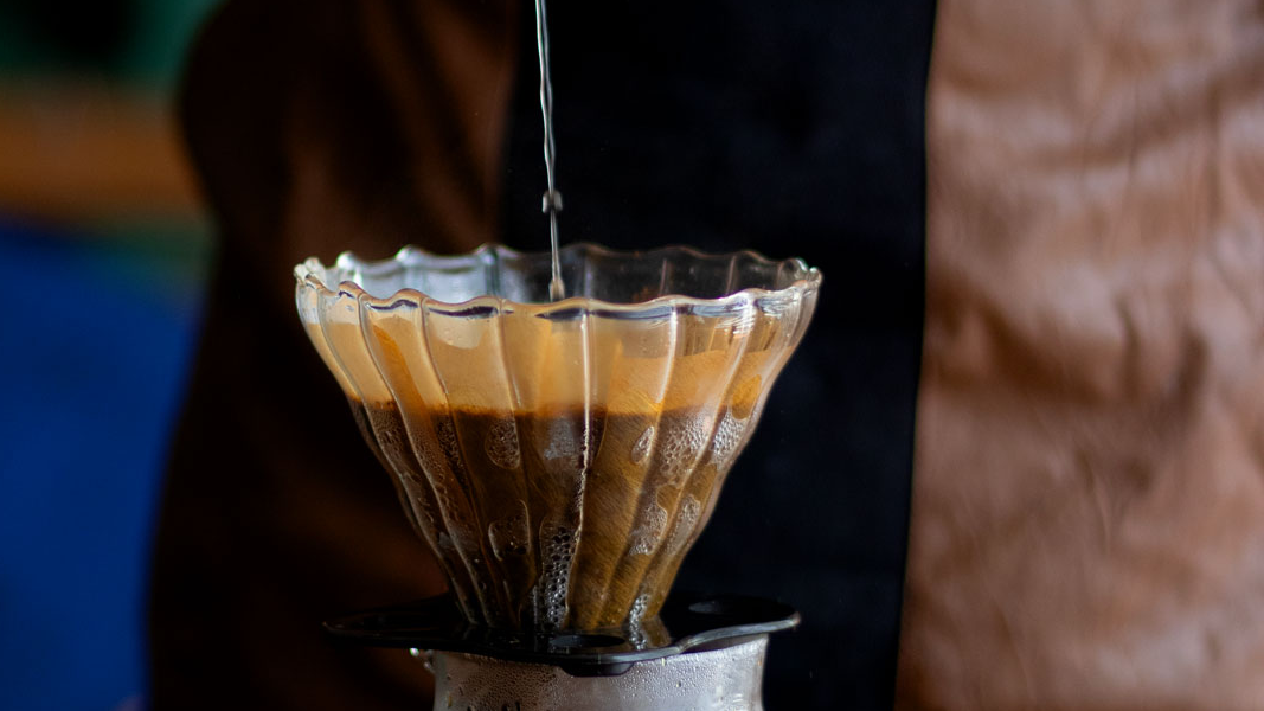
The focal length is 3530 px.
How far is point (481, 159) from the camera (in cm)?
100.9
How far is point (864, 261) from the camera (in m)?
0.992
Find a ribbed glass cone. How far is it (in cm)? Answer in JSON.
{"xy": [556, 410], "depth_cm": 76.8}
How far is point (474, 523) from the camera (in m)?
0.790
